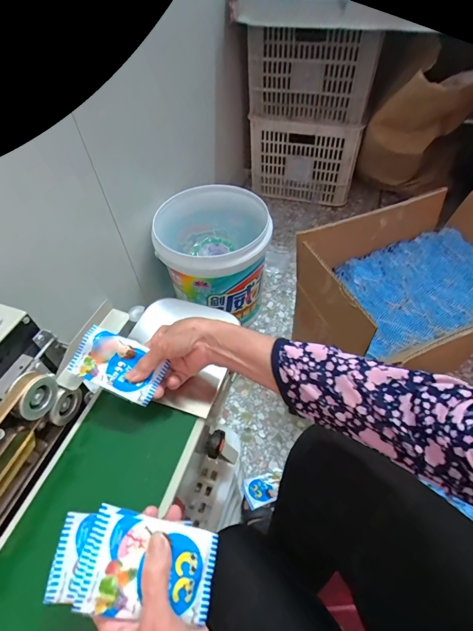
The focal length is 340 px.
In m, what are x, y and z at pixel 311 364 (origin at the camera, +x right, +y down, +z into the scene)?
(0.073, 0.047, 0.330)

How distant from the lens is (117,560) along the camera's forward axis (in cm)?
26.8

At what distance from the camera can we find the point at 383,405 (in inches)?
11.39

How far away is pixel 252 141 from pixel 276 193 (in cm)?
22.8

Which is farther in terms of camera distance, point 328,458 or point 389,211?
point 389,211

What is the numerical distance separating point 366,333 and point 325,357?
30.5cm

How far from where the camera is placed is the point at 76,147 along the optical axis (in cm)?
67.0

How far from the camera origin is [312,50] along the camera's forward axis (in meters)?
1.044

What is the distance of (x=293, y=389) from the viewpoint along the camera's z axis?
0.338m

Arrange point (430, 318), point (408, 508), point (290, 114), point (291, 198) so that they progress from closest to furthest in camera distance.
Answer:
point (408, 508) → point (430, 318) → point (290, 114) → point (291, 198)

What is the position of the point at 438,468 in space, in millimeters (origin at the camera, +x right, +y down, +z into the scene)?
(154, 116, 261)

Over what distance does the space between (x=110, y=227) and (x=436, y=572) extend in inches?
30.65

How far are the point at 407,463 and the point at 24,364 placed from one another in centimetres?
40.2

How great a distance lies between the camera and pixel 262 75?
1.131m

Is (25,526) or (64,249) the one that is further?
(64,249)

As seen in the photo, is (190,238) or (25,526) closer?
(25,526)

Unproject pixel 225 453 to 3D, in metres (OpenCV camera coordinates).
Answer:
(-0.016, 0.203, 0.503)

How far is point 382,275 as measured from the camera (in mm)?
783

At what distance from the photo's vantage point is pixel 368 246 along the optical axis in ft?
2.727

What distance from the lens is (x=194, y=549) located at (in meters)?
0.294

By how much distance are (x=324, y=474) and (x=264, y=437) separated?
0.476m

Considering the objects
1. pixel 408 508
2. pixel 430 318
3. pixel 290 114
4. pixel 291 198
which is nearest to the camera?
pixel 408 508

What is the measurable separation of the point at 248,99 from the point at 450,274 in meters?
0.905
